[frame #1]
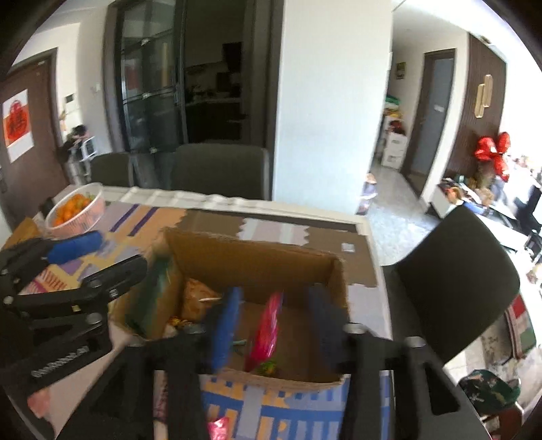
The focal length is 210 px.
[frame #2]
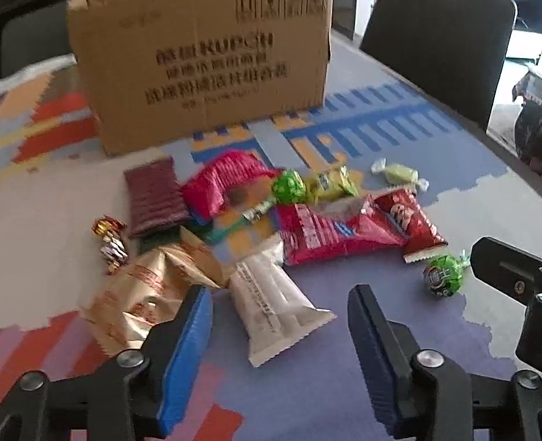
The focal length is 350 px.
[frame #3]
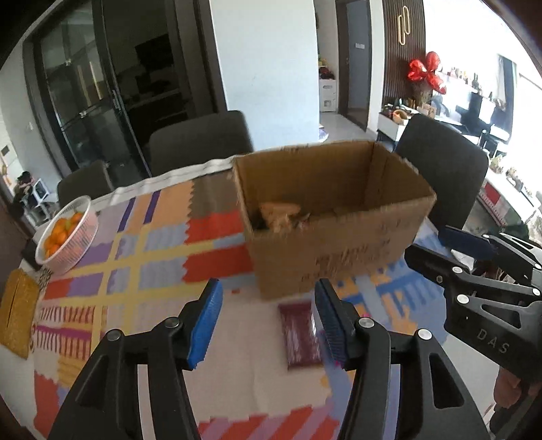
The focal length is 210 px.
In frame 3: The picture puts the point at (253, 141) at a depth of 136.1 cm.
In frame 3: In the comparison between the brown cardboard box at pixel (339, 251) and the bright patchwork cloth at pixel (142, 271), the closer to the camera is the brown cardboard box.
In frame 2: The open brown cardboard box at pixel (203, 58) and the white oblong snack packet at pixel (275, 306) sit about 21.5 cm from each other.
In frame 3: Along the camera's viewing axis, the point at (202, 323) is 8.1 cm out.
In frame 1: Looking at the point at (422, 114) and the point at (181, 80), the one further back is the point at (422, 114).
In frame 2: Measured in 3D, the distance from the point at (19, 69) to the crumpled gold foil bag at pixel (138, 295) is 82.0 cm.
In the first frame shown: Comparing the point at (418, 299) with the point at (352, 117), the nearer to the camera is the point at (418, 299).
